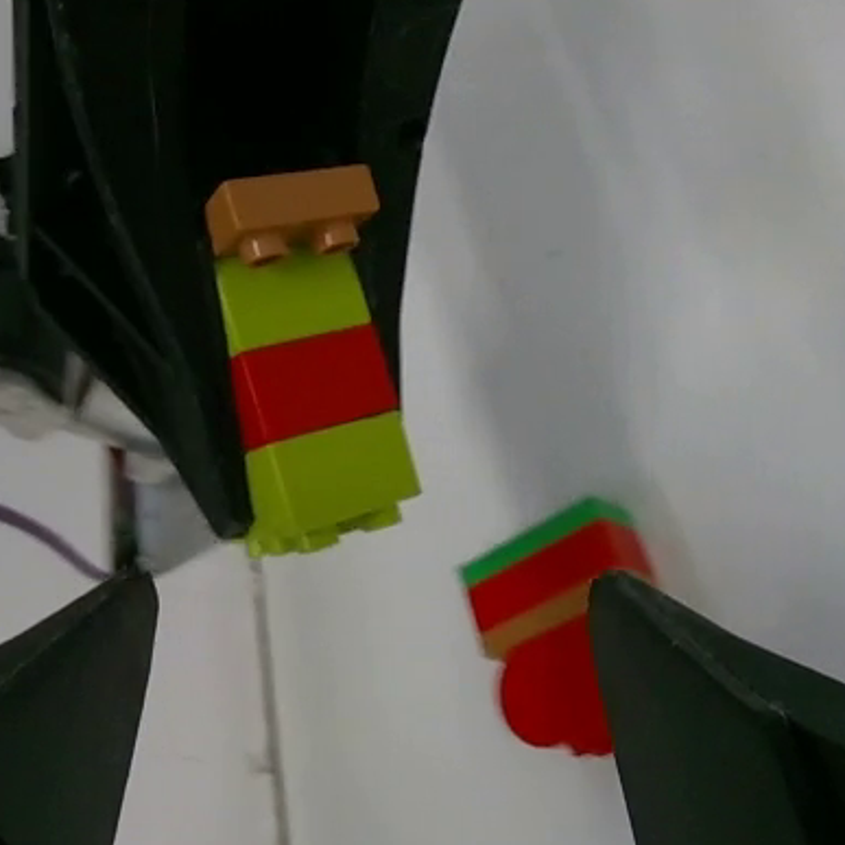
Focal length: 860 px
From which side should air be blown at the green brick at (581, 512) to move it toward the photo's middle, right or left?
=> right
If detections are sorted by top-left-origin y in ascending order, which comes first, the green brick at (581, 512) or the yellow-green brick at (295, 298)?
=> the yellow-green brick
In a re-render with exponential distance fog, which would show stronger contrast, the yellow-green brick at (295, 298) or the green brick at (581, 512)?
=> the yellow-green brick
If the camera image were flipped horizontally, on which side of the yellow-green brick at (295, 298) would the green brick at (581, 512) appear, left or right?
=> left
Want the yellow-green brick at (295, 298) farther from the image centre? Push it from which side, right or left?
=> right
